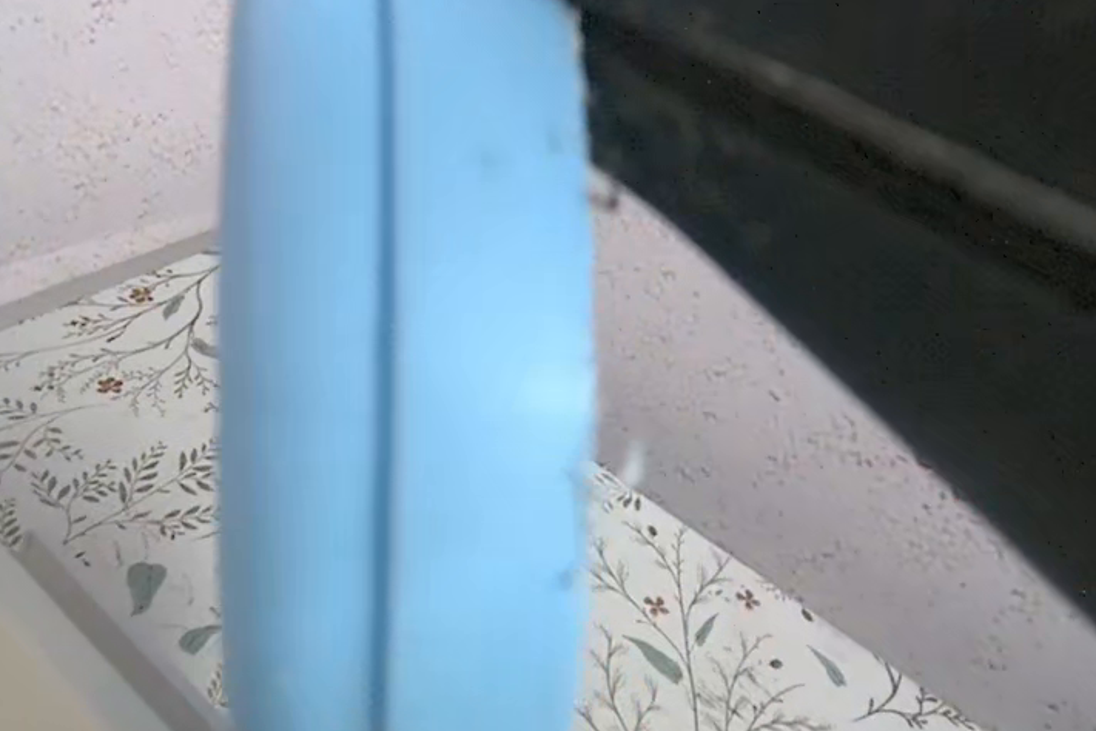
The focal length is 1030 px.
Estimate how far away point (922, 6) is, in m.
0.045
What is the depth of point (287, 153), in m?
0.061
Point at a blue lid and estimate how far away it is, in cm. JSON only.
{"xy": [401, 142], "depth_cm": 5.9}
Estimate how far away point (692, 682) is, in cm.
53.9
